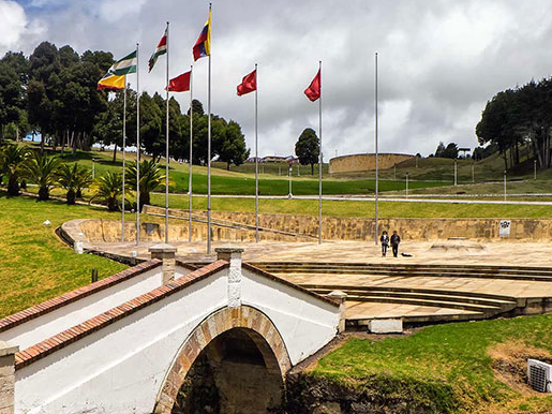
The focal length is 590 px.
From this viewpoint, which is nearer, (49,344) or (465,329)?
(49,344)

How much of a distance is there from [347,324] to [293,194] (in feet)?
144

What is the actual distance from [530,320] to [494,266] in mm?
6133

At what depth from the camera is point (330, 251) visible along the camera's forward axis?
3057cm

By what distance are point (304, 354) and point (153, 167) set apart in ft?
94.5

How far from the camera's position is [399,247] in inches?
1308

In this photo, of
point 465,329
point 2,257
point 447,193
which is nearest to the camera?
point 465,329

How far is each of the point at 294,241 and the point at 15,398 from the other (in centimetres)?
3083

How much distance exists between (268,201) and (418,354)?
3567 cm

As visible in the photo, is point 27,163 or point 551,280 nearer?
point 551,280

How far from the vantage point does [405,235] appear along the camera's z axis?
39.6m

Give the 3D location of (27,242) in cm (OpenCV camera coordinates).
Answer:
(-1243, 180, 2948)

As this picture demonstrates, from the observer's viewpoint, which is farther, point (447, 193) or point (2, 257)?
point (447, 193)

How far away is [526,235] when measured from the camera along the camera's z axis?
3632 cm

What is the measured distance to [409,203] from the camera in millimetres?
46100

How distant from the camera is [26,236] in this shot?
3088 centimetres

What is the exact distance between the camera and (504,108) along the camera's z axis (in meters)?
79.4

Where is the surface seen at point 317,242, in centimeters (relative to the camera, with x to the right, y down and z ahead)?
(263, 227, 3735)

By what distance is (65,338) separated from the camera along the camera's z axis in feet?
35.1

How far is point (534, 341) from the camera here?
15614 millimetres

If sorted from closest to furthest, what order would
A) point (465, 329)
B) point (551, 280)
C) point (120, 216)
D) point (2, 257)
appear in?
point (465, 329)
point (551, 280)
point (2, 257)
point (120, 216)

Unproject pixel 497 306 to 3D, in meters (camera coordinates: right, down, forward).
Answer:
(6.66, 2.98, 17.85)

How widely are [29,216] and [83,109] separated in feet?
127
